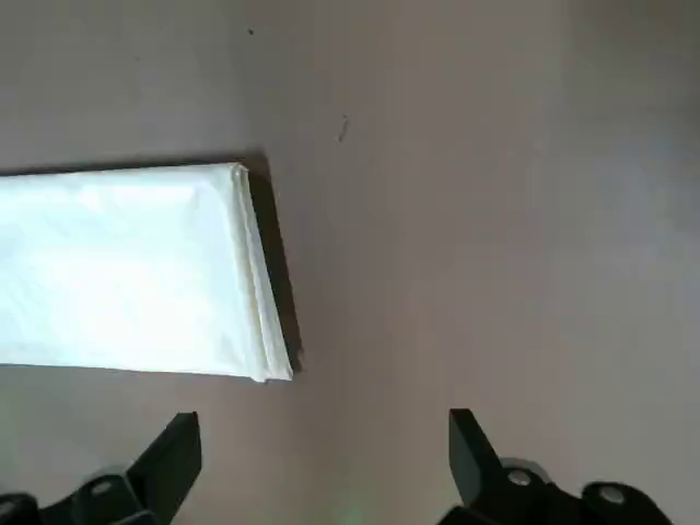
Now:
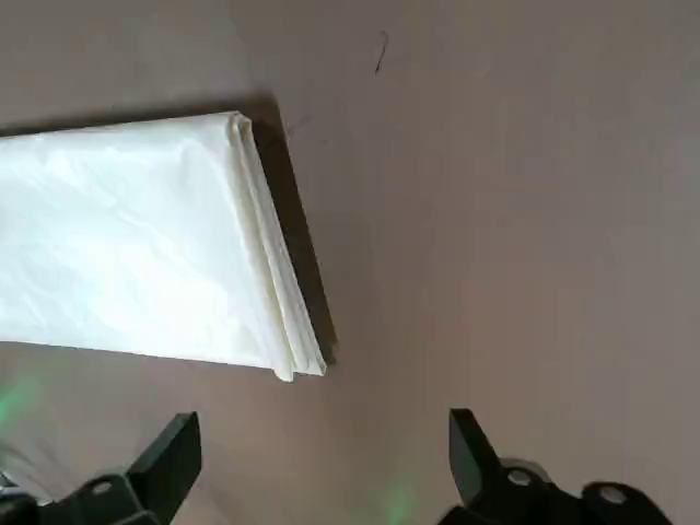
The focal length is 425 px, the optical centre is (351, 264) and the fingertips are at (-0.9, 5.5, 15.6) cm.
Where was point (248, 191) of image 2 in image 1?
[244, 226]
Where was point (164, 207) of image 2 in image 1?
[169, 237]
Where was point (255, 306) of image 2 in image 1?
[239, 322]
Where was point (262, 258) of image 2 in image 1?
[249, 281]
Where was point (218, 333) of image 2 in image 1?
[203, 346]
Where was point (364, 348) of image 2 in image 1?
[326, 356]
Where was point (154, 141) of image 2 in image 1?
[170, 183]
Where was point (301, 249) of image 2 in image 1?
[278, 274]
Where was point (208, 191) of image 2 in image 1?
[210, 224]
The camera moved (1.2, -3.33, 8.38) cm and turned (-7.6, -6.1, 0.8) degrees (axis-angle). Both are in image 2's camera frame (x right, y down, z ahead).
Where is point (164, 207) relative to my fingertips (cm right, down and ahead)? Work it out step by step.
Match in image 1: (169, 237)
Lens distortion: small
With the camera's turn undone = (169, 237) rotated by (7.6, 6.1, -0.8) degrees = (217, 184)
Shift in x = 217 - 164 = 53 px
Pixels from centre = 217 - 351 = -134 px
Depth = (focal length · move right - pixels from centre · move ahead) / shift = (425 · 1.2 - (-134) · 8.38) / 53 = (510 - (-1122.92)) / 53 = 1632.92 / 53 = 30.8 cm
Right of the camera = (x - centre x) · depth / focal length = (164 - 351) · 30.8 / 425 = -13.6 cm
Down from the camera = (y - centre y) · depth / focal length = (207 - 264) · 30.8 / 425 = -4.1 cm
Offset = (right, down, depth) - fingertips = (-13.6, -4.1, 30.8) - (-0.9, 5.5, 15.6) = (-12.7, -9.6, 15.2) cm
Is that point where the fingertips would close? no
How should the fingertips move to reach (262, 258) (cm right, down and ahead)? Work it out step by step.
Match in image 1: (249, 281)
Lens distortion: small
With the camera's turn undone = (249, 281) rotated by (7.6, 6.1, -0.8) degrees = (295, 226)
Shift in x = 295 - 262 = 33 px
Pixels from centre = 295 - 351 = -56 px
Depth = (focal length · move right - pixels from centre · move ahead) / shift = (425 · 1.2 - (-56) · 8.38) / 33 = (510 - (-469.28)) / 33 = 979.28 / 33 = 29.7 cm
Right of the camera = (x - centre x) · depth / focal length = (262 - 351) · 29.7 / 425 = -6.2 cm
Down from the camera = (y - centre y) · depth / focal length = (258 - 264) · 29.7 / 425 = -0.4 cm
Offset = (right, down, depth) - fingertips = (-6.2, -0.4, 29.7) - (-0.9, 5.5, 15.6) = (-5.3, -5.9, 14.1) cm
Is that point where the fingertips would close? no
